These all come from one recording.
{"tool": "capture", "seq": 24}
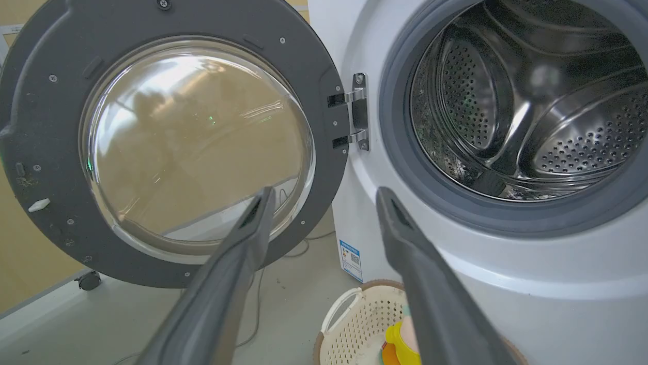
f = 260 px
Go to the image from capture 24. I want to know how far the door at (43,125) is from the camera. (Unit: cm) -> 26.6cm
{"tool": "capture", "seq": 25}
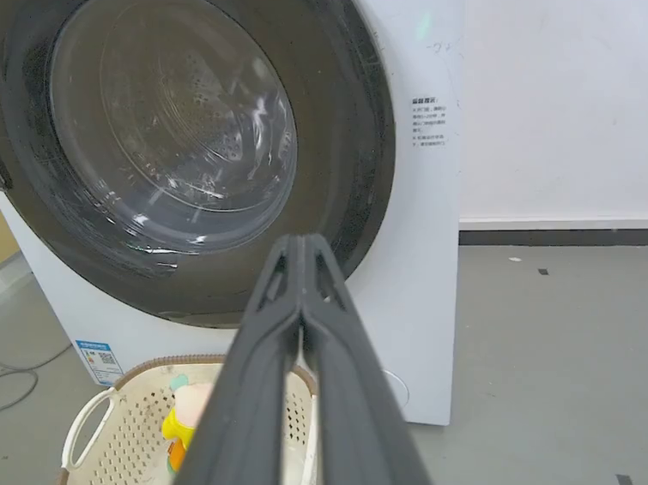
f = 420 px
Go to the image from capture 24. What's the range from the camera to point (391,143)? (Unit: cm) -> 44.1cm
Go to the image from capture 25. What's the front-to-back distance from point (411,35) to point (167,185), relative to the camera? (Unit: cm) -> 18.4cm
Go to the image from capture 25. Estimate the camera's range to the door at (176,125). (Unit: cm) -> 49.2cm
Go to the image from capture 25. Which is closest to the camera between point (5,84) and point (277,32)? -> point (277,32)
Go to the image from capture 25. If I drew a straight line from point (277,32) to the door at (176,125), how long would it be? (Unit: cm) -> 20.4cm
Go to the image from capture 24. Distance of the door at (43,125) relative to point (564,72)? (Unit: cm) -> 87.3cm
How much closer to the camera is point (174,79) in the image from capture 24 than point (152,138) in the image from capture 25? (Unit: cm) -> 20.6cm
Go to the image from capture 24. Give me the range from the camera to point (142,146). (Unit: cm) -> 31.0cm
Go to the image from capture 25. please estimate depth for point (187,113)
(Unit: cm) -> 47.9cm
